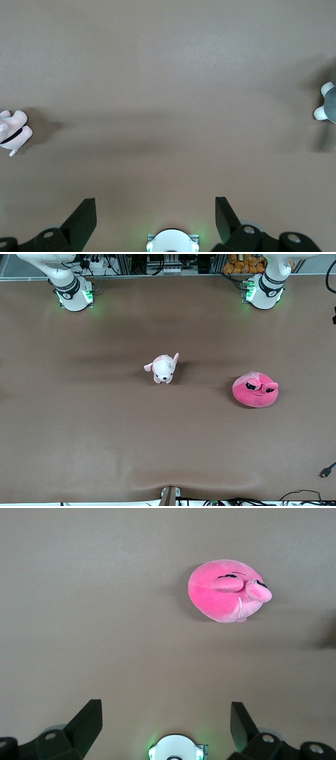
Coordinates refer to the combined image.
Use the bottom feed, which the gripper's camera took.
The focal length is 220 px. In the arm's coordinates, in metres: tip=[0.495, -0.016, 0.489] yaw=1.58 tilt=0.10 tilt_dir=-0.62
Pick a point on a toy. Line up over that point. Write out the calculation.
Toy: at (227, 591)
Spot straight below the gripper: (187, 625)
Offset right in the picture ≈ 0.089 m
Offset up in the picture ≈ 0.093 m
Picture right, in the arm's axes = (cos(yaw), sin(yaw)) = (cos(1.58), sin(1.58)) = (-0.009, 1.000)
Picture up, in the arm's axes = (-sin(yaw), cos(yaw)) = (-1.000, -0.009)
Move = offset right · picture right + offset up · picture up = 0.089 · (-0.009, 1.000) + 0.093 · (-1.000, -0.009) = (-0.094, 0.088) m
New position = tip + move = (0.495, -0.016) + (-0.094, 0.088) = (0.401, 0.072) m
Distance to move = √((-0.094)² + 0.088²) = 0.129 m
Lined up already (within 0.02 m)? 0.129 ≥ 0.02, so no
